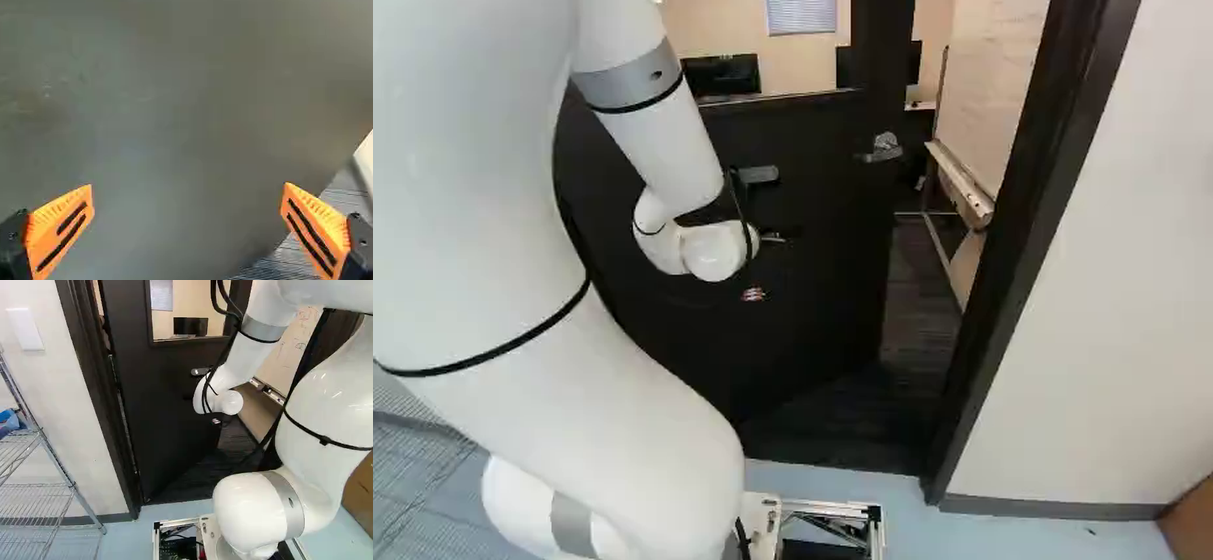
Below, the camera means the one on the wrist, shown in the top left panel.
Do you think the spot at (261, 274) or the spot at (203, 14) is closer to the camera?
spot at (203, 14)
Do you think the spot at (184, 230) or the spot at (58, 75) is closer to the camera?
spot at (58, 75)
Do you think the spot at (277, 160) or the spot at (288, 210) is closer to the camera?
spot at (288, 210)
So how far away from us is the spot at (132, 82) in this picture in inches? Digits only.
7.6
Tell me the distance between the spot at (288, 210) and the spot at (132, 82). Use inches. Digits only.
5.7
